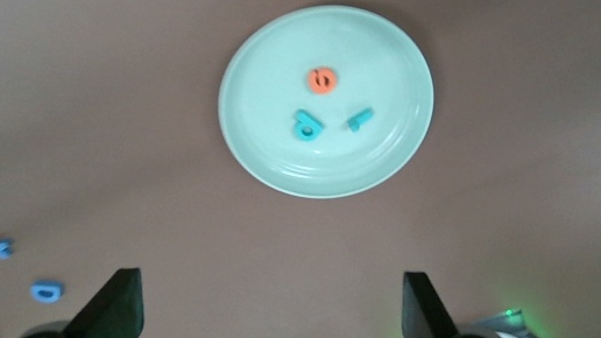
Sideways move to line up with the blue plate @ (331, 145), please. Roughly is fine.

4 cm right, roughly.

In gripper-forward terms, how far away is the blue plate from the tips? Roughly is fine.

The blue plate: 30 cm.

